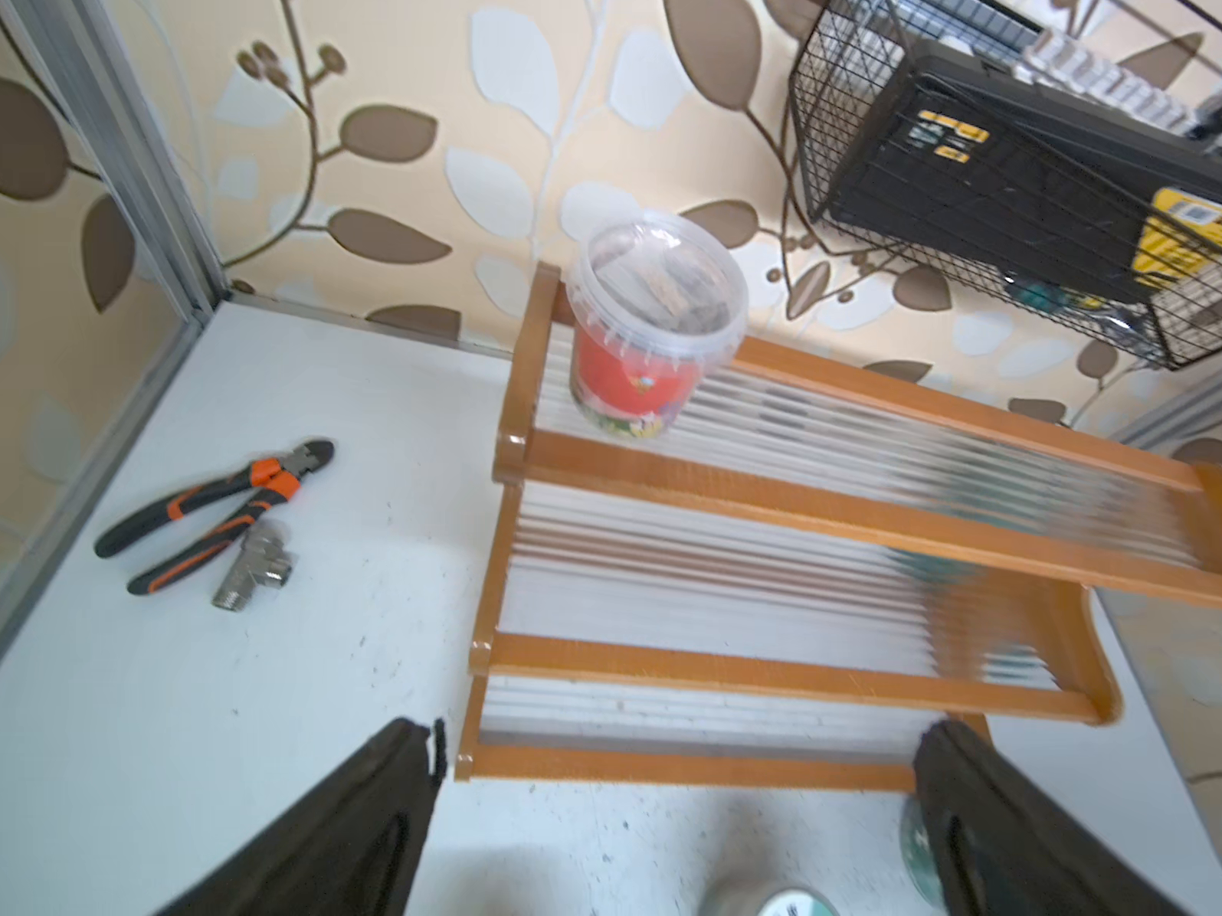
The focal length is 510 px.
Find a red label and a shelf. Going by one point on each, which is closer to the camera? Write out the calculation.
Red label: at (630, 376), depth ≈ 19.2 cm
Shelf: at (859, 504), depth ≈ 25.3 cm
Depths: 19.2 < 25.3
Answer: red label
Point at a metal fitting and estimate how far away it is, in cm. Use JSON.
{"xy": [257, 564], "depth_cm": 39.1}
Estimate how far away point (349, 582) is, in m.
0.42
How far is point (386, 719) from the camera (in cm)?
38.6
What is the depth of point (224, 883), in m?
0.06
